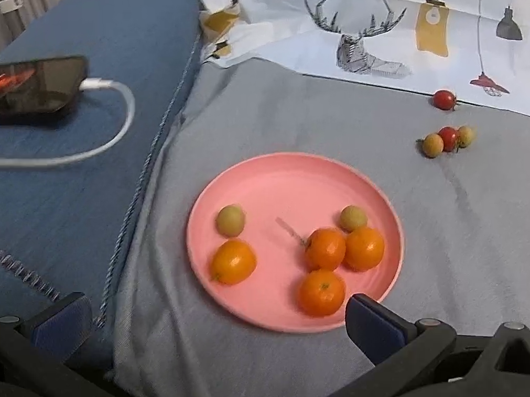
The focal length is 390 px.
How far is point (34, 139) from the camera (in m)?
0.258
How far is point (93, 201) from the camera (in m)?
0.284
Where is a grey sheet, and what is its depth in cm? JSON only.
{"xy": [500, 243], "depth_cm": 34.4}
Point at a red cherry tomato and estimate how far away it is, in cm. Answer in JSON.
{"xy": [442, 99], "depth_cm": 48.2}
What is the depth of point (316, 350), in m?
0.297
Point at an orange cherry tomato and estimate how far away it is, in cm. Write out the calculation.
Position in the image: (323, 288)
Endpoints: (321, 269), (321, 316)
Span in the image = 316 - 269 = 47 px
Actual span ~ 3.8 cm
Distance from the camera = focal length * actual span / span in the image = 390 * 3.8 / 47 = 31.5 cm
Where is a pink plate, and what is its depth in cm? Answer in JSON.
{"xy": [303, 189], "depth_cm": 39.8}
